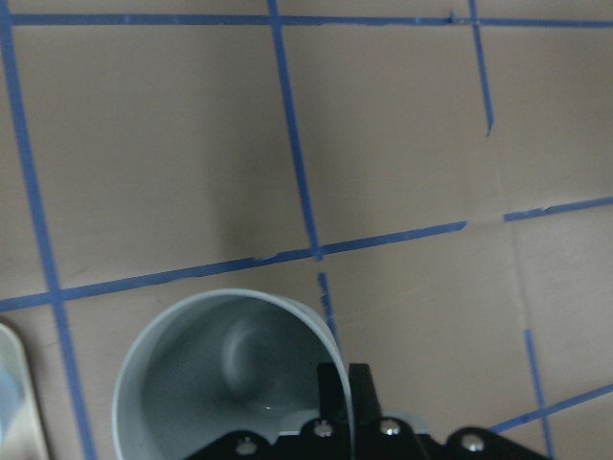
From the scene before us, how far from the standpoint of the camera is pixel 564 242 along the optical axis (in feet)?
1.814

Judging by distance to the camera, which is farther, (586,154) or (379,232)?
(586,154)

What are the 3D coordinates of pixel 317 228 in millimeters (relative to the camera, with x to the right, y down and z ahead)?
(9, -3, 455)

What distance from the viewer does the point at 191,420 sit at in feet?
0.571

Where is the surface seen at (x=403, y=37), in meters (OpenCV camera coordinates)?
(0.105, -0.216, 0.494)

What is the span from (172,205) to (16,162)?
0.132 meters

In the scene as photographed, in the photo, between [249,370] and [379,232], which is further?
[379,232]

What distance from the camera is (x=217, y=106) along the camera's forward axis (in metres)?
0.429

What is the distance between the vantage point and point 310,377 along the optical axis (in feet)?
0.721

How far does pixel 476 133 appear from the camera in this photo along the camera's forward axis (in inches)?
20.42

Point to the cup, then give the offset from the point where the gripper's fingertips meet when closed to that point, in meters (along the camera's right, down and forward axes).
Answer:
[221, 370], offset (-0.053, 0.007, 0.045)

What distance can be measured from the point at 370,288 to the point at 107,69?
1.080 feet

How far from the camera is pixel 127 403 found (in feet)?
0.477

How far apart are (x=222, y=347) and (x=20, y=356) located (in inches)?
10.14

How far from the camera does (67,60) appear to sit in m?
0.390

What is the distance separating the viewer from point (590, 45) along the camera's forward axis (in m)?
0.579

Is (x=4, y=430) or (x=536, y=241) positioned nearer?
(x=4, y=430)

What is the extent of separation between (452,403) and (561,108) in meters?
0.387
